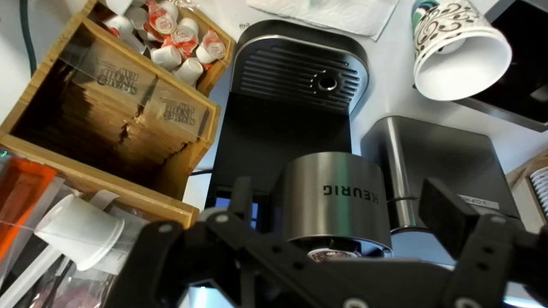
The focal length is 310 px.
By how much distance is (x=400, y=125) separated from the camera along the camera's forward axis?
1.823 ft

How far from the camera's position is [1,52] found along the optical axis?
0.481m

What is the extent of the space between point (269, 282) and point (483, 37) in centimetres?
41.4

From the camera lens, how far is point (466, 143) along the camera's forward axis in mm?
573

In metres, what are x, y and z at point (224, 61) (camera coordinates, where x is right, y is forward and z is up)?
(-0.071, 0.434, 0.129)

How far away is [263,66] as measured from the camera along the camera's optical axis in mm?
444

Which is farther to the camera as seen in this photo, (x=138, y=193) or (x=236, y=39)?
(x=236, y=39)

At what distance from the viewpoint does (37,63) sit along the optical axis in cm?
49.5

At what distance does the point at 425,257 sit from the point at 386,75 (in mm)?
313

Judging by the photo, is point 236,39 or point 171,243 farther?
point 236,39

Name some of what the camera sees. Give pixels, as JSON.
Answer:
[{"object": "coffee pod", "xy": [327, 255]}]

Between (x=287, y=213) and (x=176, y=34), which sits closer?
(x=287, y=213)

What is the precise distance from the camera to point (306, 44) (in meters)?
0.413

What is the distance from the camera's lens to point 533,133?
57.8 centimetres

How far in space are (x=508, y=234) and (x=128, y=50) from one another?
0.337m

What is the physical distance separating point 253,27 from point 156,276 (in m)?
0.400

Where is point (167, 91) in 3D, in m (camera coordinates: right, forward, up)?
(-0.119, 0.344, 0.070)

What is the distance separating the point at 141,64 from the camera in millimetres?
326
